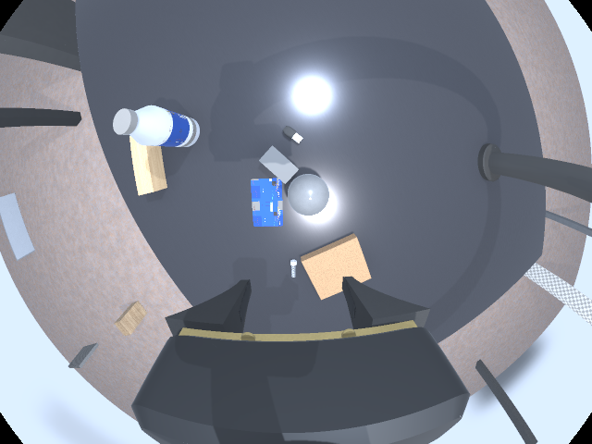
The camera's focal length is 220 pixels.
**Question:** pointing at the ball: required horizontal and vertical move
In cm, please.
**Answer:** right: 2.1 cm, up: 1.8 cm

**Question:** left or right to line up w/ the bottle?
**Answer:** left

**Question:** Left or right: which way must the jaws travel to line up with the card?
**Answer:** left

**Question:** Would the gripper have to move left or right to meet the block at x=147, y=167?
**Answer:** left

**Question:** How far does the arm still need to advance before the fingertips are even with the block at x=278, y=165 in cm?
**Answer:** about 23.6 cm

**Question:** How much must you move, and which ways, to put your fingers on the plug in cm?
**Answer:** left: 0.2 cm, up: 11.0 cm, forward: 25.7 cm

**Question:** If the jaws kept going straight ahead, would they pass within 5 cm of the block at x=278, y=165? Write 1 for yes and 0 for no.
**Answer:** 0

**Question:** In the gripper frame, how far must I translate up or down so I'm aligned with the block at x=147, y=167 in cm?
**Answer:** up: 7.1 cm

